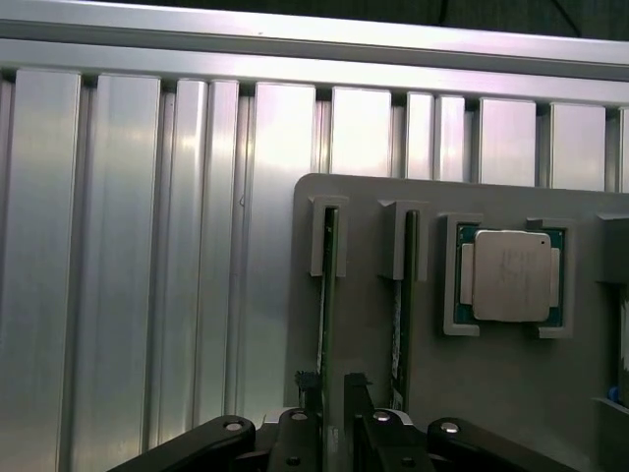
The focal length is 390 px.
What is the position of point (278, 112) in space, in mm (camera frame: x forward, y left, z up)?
(200, 18, 66)

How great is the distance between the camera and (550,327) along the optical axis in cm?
18.6

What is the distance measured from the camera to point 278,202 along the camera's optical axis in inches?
7.75

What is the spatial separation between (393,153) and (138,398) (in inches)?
7.12

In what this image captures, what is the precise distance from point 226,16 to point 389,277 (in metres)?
0.16

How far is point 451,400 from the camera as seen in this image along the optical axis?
191mm

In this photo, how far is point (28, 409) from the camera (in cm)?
18.8

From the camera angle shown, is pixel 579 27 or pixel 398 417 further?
pixel 579 27

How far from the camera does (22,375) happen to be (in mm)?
189

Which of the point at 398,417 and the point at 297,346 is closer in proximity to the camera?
the point at 398,417

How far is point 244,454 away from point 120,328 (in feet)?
0.41

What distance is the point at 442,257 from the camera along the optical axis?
0.19 metres

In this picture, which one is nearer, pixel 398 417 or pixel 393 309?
pixel 398 417

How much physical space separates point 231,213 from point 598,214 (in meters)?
0.19

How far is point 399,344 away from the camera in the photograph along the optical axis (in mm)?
177

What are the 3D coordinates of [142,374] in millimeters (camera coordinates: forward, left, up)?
(192, 85, -67)

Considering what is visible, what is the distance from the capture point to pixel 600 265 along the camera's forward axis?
0.650ft

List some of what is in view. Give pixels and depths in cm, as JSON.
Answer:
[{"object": "grey tray", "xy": [472, 392], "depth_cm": 19.2}, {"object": "silver processor chip", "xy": [512, 274], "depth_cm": 18.2}, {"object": "ram", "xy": [326, 285], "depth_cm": 17.3}]
